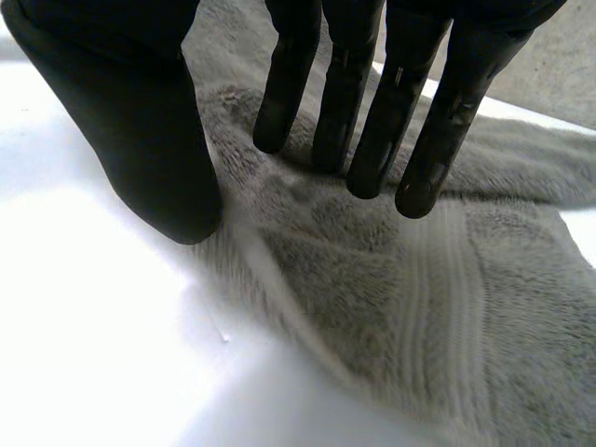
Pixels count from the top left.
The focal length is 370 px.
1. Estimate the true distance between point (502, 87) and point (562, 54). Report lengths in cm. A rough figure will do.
8 centimeters
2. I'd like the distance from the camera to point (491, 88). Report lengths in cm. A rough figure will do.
59 centimeters
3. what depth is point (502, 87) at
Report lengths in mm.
577 millimeters
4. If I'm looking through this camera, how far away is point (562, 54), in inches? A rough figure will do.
20 inches
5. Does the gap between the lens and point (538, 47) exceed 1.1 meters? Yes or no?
No
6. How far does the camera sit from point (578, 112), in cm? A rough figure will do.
53 centimeters
